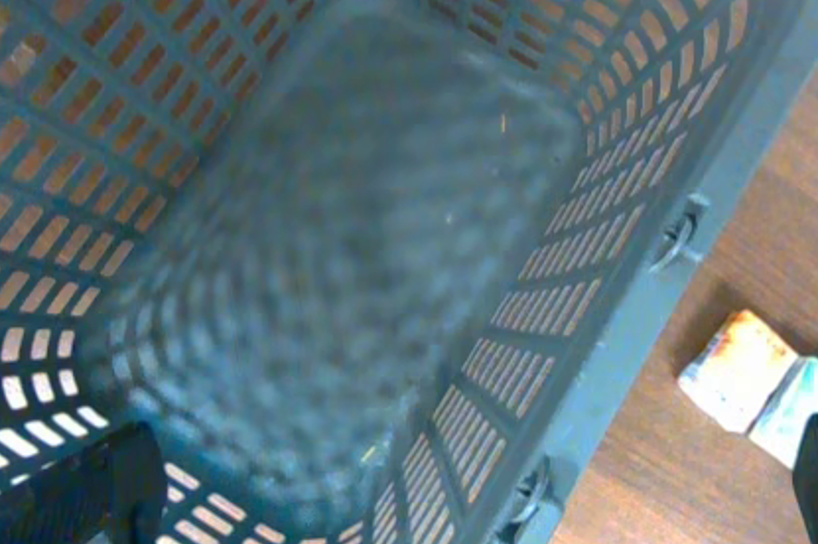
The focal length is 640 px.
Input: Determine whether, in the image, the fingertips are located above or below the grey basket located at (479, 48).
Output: below
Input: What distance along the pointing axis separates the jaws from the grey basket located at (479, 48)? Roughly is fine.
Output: 42 centimetres
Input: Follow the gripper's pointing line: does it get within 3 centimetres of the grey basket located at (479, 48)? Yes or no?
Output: yes
